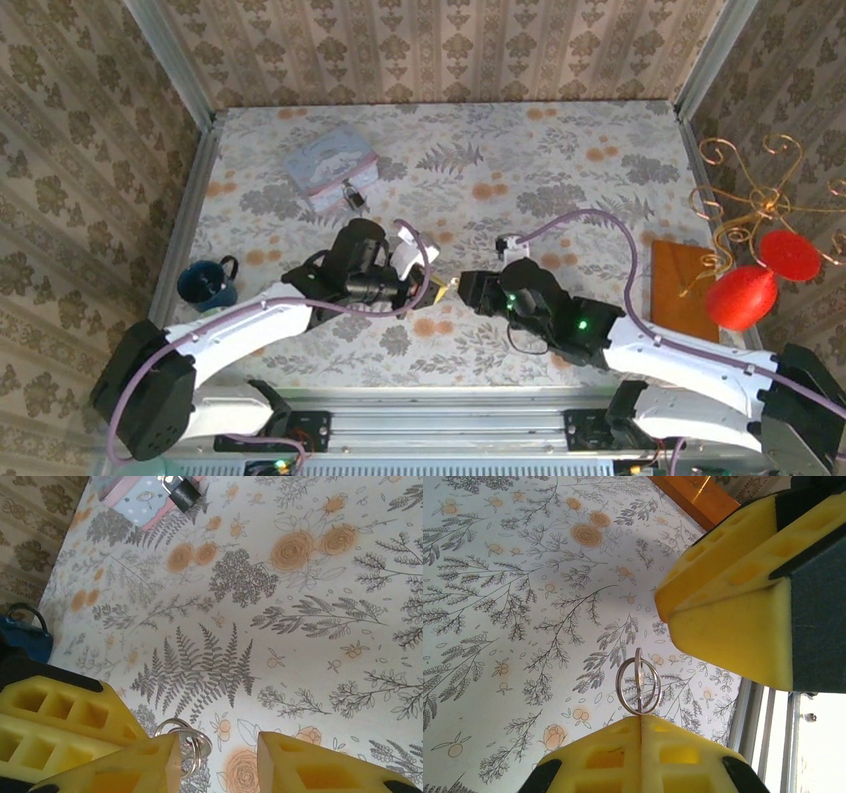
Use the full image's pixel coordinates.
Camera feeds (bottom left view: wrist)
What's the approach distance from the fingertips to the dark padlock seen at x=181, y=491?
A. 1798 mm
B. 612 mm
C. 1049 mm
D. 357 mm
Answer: D. 357 mm
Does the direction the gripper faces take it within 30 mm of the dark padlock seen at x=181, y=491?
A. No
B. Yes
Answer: A. No
